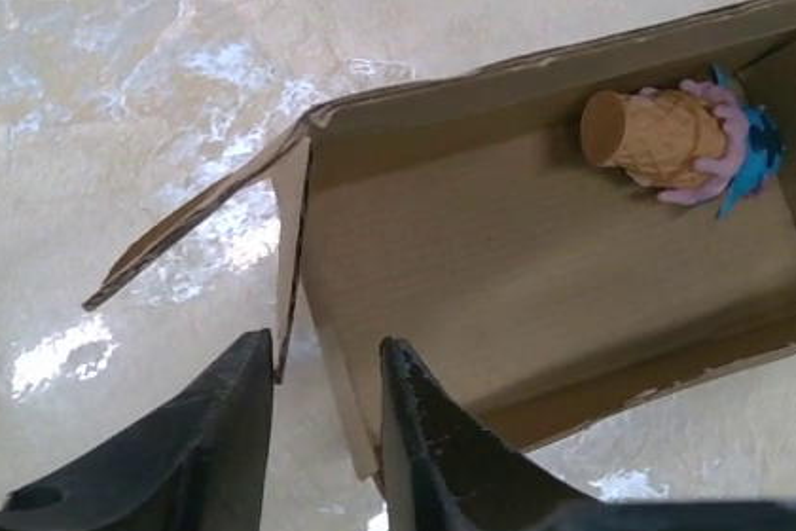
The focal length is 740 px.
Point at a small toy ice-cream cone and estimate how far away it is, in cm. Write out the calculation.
Pixel: (654, 131)
Endpoints: (582, 138), (726, 138)
Size in the image = 726 - 582 = 144 px
True size ≈ 4.4 cm
Depth = focal length × true size / size in the image = 740 × 4.4 / 144 = 22.6 cm
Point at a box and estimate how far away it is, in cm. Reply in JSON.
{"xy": [453, 226], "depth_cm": 25.6}
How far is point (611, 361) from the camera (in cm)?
25.4
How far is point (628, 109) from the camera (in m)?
0.22
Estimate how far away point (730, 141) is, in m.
0.23
